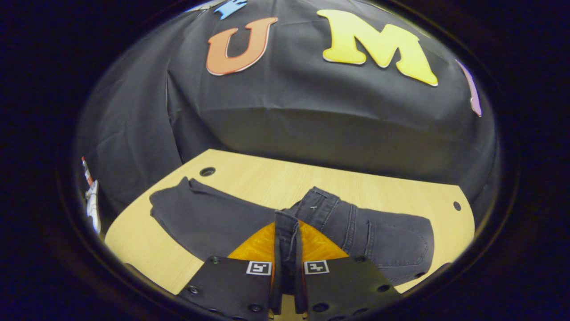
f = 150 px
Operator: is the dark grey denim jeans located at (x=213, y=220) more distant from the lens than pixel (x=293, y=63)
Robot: Nope
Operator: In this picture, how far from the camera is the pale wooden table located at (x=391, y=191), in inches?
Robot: 12.5 in
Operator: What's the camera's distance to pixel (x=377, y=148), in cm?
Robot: 36.7 cm
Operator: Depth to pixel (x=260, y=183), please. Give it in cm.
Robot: 37.5 cm
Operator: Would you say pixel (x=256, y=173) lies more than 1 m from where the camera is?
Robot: Nope
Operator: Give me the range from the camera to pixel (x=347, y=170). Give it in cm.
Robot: 45.1 cm
